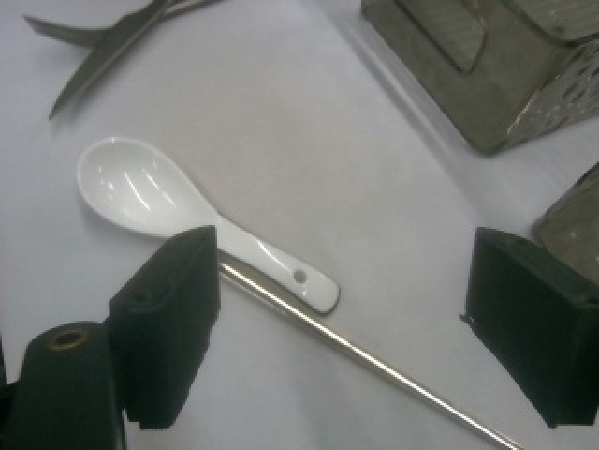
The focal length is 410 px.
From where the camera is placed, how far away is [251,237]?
7.72 inches

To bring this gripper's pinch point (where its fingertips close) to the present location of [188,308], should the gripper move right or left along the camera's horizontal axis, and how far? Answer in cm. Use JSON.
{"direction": "left", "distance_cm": 3.2}

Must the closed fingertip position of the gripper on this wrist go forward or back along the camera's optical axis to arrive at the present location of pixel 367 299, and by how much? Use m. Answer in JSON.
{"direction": "forward", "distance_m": 0.076}

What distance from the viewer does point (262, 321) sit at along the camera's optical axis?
0.180 m

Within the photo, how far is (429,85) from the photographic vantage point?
0.816 ft

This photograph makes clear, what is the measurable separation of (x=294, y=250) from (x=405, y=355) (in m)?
0.069

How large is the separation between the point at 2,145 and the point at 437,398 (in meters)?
0.251

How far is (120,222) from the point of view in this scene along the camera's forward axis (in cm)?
18.5

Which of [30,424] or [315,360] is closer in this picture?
[30,424]

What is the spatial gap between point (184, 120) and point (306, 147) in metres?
0.072

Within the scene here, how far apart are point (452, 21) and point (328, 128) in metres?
0.086

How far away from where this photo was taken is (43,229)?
0.196 m

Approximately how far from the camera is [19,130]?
0.225 m

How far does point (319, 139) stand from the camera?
23.3 centimetres

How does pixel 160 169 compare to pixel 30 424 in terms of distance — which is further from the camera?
pixel 160 169

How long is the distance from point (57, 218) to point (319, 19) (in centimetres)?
21.2

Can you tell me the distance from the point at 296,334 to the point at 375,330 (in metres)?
0.035

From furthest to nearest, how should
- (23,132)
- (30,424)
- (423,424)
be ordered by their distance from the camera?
(23,132), (423,424), (30,424)

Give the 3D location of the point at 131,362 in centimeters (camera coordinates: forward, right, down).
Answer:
(6.8, -2.8, 2.3)

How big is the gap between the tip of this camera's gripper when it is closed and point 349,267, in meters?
0.085

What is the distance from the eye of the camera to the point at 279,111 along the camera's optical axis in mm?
242

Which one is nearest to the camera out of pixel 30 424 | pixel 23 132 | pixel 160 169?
pixel 30 424

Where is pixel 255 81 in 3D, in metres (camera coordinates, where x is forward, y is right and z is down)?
(0.253, -0.027, -0.089)

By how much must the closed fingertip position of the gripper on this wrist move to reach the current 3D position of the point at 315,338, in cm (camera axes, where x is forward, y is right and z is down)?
(6.6, -0.4, 4.3)

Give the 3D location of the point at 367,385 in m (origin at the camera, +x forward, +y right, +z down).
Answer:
(0.169, 0.029, 0.067)

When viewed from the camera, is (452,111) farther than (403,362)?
Yes

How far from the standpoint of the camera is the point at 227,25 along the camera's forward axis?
0.278 metres
